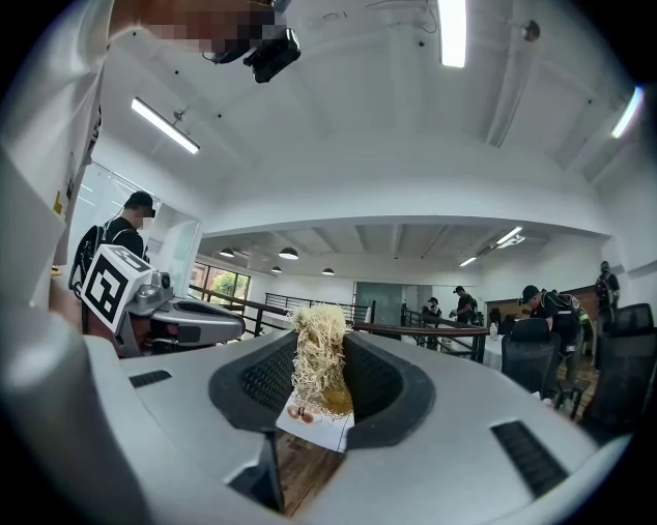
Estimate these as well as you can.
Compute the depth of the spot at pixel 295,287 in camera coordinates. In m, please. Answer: approximately 6.66 m
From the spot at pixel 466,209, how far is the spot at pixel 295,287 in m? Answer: approximately 6.31 m
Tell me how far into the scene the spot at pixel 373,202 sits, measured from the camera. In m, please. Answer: approximately 1.63 m
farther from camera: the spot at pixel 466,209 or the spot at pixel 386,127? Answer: the spot at pixel 386,127
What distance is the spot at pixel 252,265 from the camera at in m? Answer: approximately 5.58 m
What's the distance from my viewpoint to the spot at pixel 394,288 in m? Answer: approximately 6.17 m
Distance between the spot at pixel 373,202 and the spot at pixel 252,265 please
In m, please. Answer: approximately 5.26 m
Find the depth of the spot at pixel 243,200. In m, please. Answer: approximately 2.44 m
